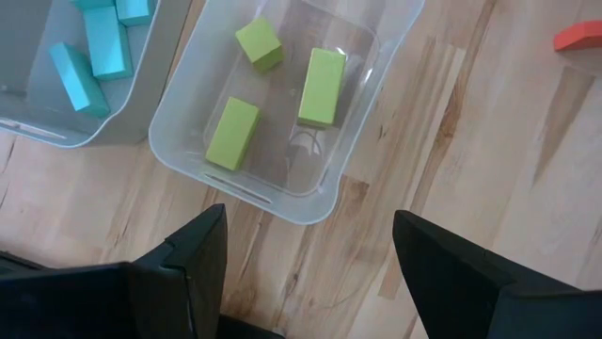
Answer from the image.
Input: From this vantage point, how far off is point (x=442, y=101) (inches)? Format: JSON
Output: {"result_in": 11.5}
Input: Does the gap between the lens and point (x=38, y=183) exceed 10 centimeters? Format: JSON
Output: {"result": true}
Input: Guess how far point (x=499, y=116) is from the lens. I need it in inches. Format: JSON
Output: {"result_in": 11.5}
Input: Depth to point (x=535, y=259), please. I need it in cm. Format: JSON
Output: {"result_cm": 29.5}
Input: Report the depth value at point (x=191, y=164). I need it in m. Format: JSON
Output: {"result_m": 0.272}
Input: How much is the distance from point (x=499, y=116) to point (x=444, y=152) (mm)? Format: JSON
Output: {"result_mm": 64}
